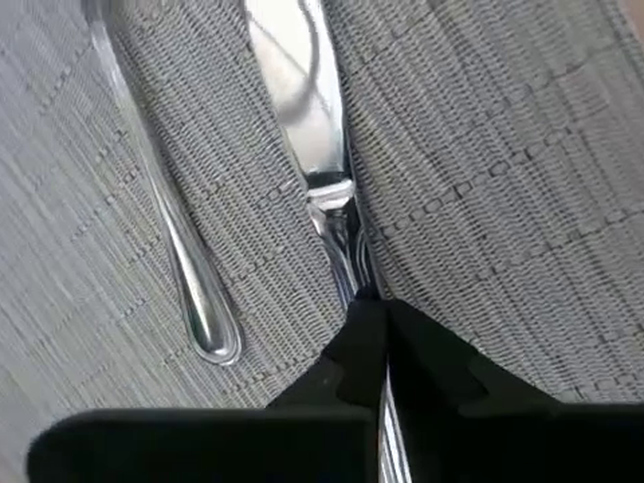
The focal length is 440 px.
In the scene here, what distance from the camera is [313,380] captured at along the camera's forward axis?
0.065 m

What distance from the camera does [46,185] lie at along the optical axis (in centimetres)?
14.9

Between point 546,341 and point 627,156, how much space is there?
0.043m

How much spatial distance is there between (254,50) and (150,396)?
0.128 metres

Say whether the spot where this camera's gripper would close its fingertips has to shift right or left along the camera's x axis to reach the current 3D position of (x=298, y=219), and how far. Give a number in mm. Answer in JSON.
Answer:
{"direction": "left", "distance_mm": 23}

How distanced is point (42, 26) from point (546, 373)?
6.34 inches

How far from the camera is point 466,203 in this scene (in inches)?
3.65

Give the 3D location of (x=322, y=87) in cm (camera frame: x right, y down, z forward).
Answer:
(0.0, -3.5, 9.9)

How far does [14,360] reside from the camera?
19.7 cm

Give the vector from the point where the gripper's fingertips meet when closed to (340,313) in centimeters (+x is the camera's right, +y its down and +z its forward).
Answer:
(-1.2, 0.1, 0.9)

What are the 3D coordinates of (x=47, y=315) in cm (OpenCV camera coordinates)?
(-10.6, 2.9, 17.4)

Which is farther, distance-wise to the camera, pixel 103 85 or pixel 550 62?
pixel 103 85

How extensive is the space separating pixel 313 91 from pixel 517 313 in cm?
6.8

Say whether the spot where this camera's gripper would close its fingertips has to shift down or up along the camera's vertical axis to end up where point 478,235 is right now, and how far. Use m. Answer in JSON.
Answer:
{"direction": "up", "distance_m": 0.020}

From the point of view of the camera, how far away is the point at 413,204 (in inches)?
3.85

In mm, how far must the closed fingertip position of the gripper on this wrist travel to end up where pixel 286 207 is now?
38

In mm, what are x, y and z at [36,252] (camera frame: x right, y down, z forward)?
(-103, 4, 163)

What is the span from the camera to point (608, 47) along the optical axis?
72mm

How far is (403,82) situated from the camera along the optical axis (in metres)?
0.091

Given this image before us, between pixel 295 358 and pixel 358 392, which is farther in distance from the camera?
pixel 295 358

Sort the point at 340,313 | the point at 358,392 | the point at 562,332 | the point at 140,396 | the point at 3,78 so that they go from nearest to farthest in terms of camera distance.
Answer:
the point at 358,392
the point at 562,332
the point at 340,313
the point at 3,78
the point at 140,396

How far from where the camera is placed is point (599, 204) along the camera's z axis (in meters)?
0.081

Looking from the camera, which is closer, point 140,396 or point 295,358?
point 295,358

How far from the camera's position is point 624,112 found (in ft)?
0.243

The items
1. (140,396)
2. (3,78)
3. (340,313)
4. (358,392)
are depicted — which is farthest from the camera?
(140,396)

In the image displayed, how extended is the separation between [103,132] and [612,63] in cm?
12.8

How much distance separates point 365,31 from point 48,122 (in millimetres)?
104
